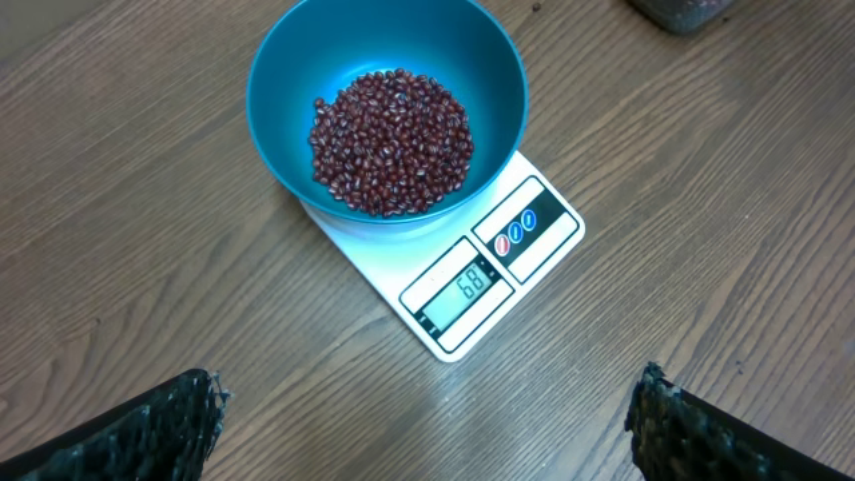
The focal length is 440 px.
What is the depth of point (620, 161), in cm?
36.4
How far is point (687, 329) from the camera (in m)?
0.328
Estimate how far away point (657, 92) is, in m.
0.383
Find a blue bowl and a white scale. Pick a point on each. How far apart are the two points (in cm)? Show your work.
Blue bowl: pixel (339, 39), depth ≈ 30.2 cm
White scale: pixel (452, 266), depth ≈ 31.2 cm
Offset in the image plane ≈ 17.8 cm
Depth offset = 31.2 − 30.2 = 1.0 cm
Total distance = √(offset in the image plane² + depth offset²) = √(17.8² + 1.0²) = 17.8 cm
